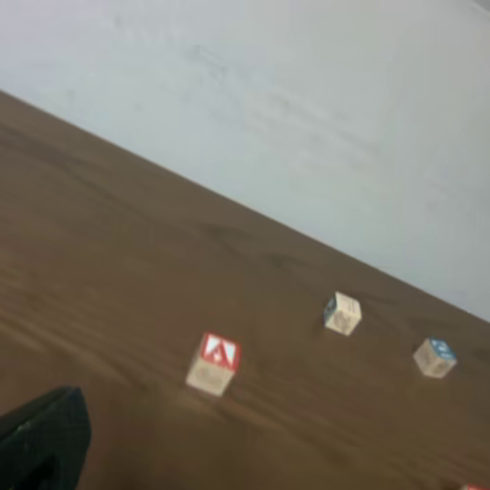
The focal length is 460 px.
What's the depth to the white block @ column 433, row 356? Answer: 499 millimetres
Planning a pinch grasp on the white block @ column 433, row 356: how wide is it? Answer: 41 millimetres
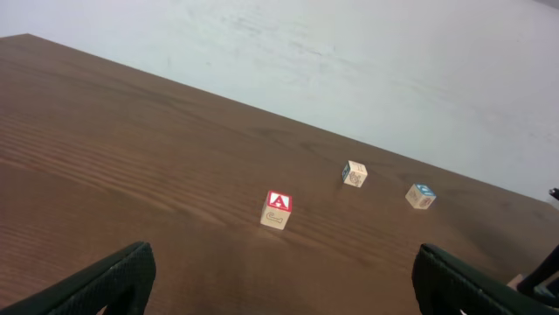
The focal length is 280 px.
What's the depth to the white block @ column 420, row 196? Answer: 464 millimetres
